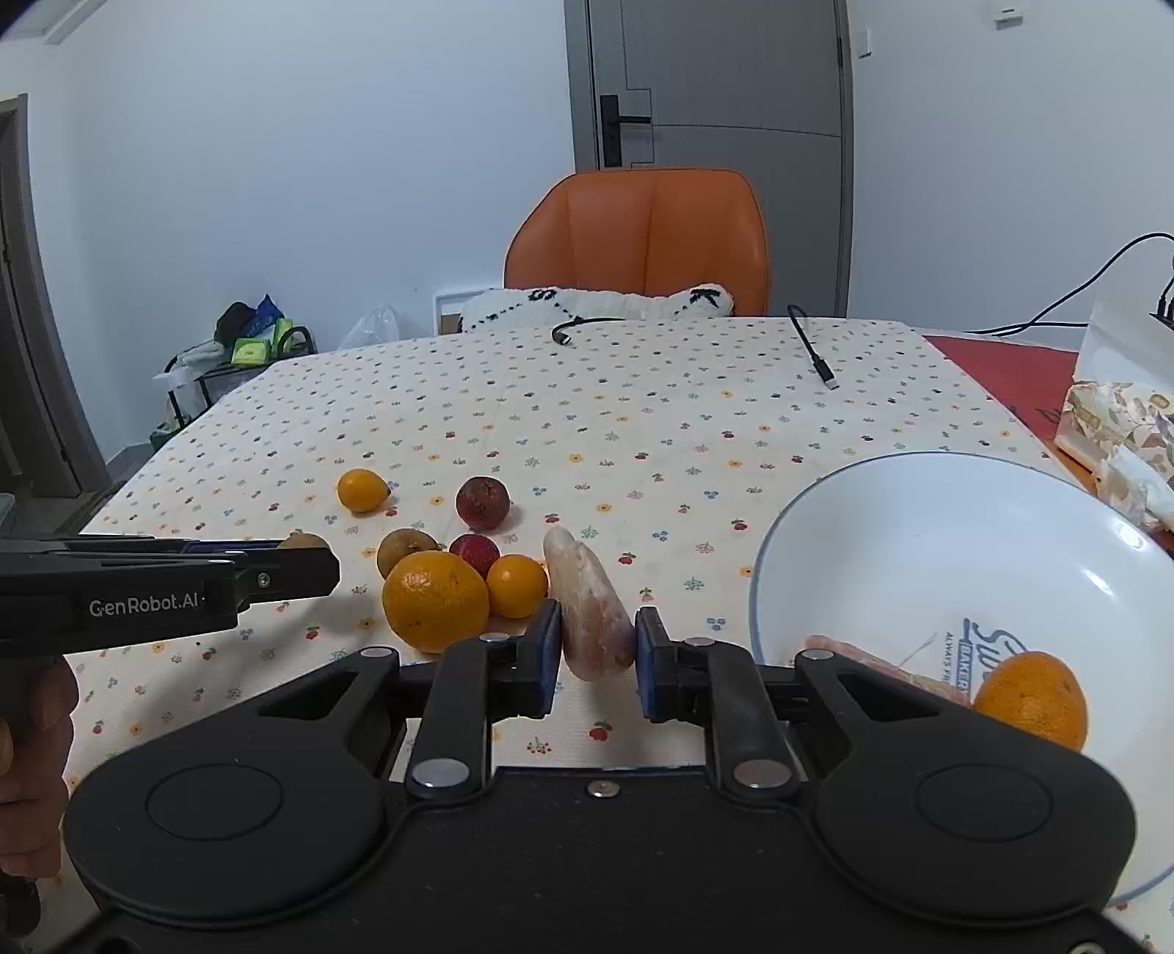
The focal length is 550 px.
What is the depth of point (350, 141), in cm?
136.9
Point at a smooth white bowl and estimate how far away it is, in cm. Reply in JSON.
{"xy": [918, 529], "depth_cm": 21.0}
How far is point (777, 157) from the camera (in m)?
1.419
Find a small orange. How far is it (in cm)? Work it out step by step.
Location: (516, 585)
Endpoints: (516, 554), (516, 619)
Size in the image = 619 - 554 = 65 px
Real size ≈ 2.5 cm
Depth = focal length * real size / size in the image = 550 * 2.5 / 65 = 21.2 cm
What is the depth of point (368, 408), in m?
0.396
